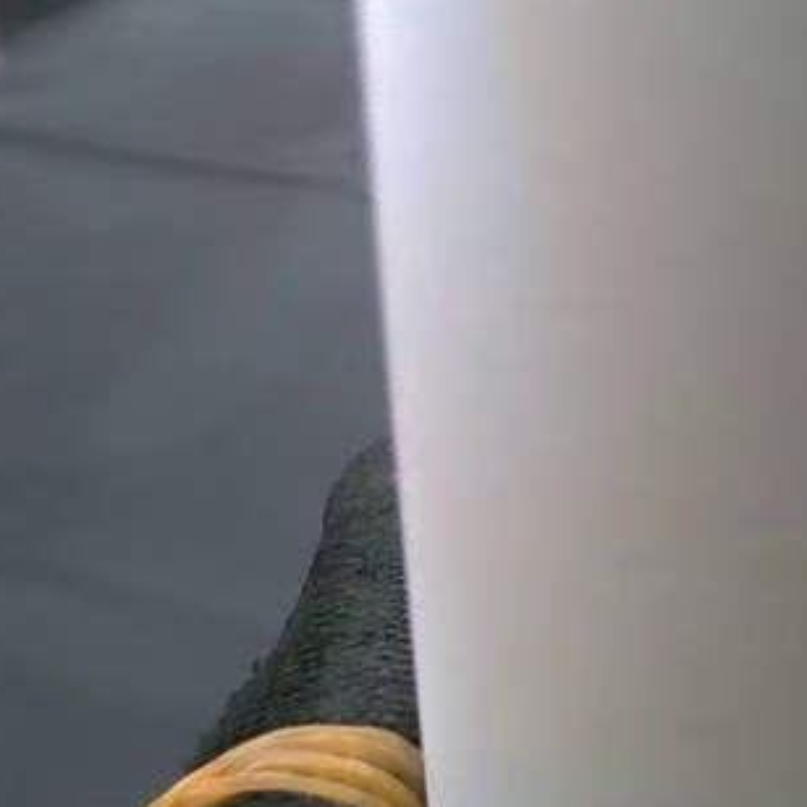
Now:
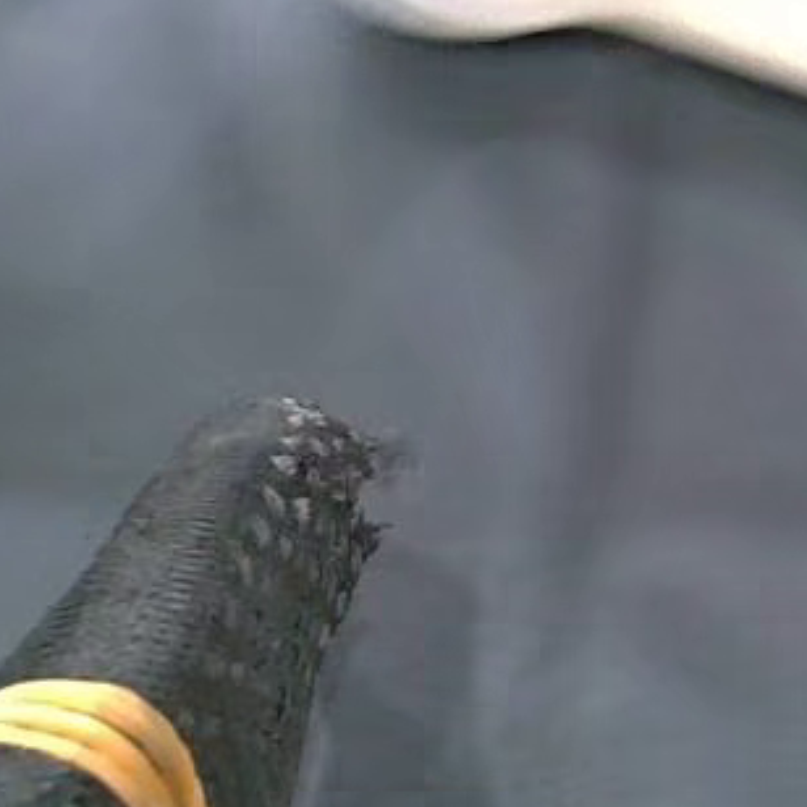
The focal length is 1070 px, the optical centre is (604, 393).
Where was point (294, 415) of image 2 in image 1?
moved
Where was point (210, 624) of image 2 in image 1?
on the gripper
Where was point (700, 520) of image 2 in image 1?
out of view
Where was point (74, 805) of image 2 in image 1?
on the gripper
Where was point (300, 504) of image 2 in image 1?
on the gripper
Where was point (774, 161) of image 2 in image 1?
out of view
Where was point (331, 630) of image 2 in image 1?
on the gripper
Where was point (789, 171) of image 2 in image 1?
out of view
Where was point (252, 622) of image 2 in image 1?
on the gripper
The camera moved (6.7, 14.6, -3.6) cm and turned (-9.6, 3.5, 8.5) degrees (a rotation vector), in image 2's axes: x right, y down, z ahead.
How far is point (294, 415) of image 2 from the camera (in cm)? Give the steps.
Match in image 1: it moved, so can't triangulate
Depth ≈ 8.7 cm
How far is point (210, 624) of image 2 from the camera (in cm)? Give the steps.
Match in image 1: it moves with the camera, so can't triangulate
Depth ≈ 6.7 cm
